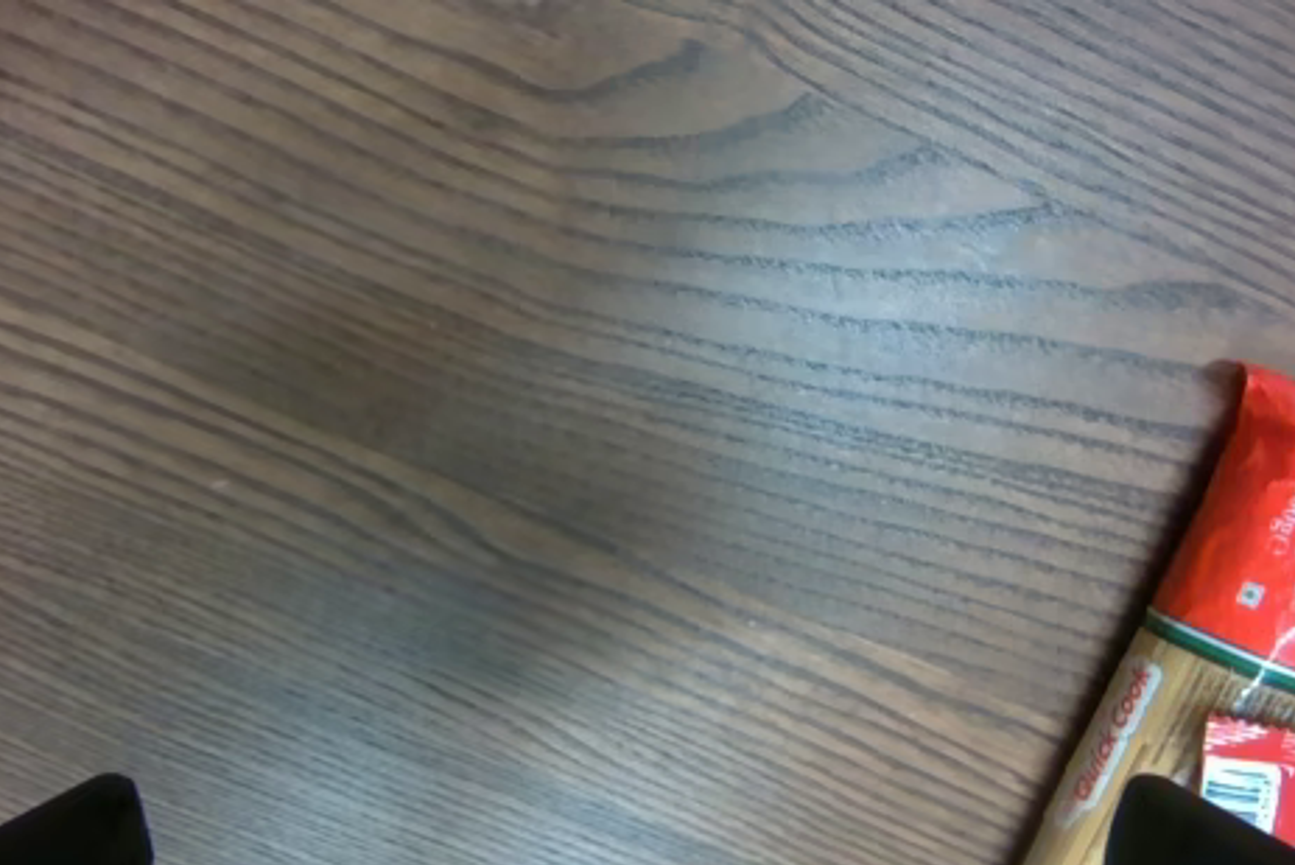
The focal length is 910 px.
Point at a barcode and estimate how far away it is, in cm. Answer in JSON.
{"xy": [1240, 785], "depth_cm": 21.3}
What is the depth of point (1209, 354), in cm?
23.0
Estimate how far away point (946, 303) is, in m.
0.227
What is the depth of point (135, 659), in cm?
24.9
